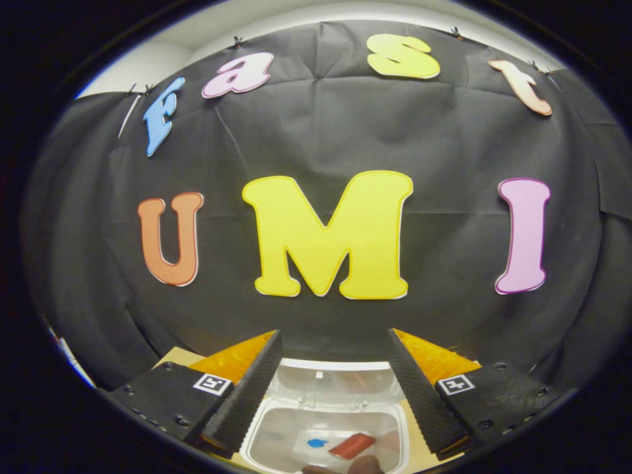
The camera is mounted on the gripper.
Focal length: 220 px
Depth of the surface at (x=364, y=194) from the viewer? Answer in a sentence.

Its depth is about 14.5 inches.

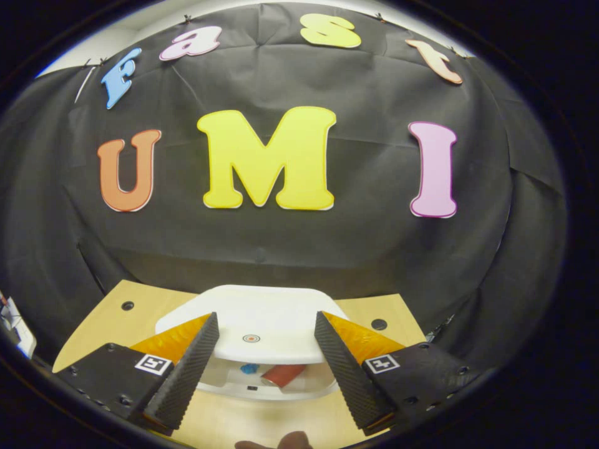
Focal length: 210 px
Depth of the wooden counter at (x=115, y=317) from the viewer? Answer in a sentence.

Its depth is about 14.7 inches.

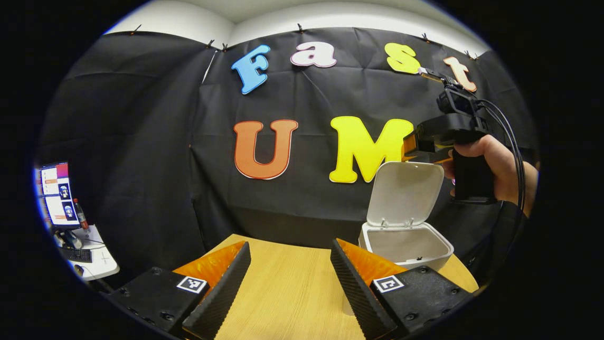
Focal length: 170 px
Depth of the surface at (x=251, y=196) from the viewer? Answer in a sentence.

Its depth is about 27.0 inches.

